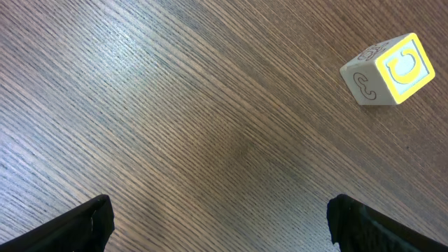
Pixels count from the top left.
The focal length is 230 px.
(1) Is the tool tip left of the numbered cube?
Solution: Yes
(2) Forward distance along the gripper's pointing direction, fingertips to the numbered cube in metres?
Solution: 0.057 m
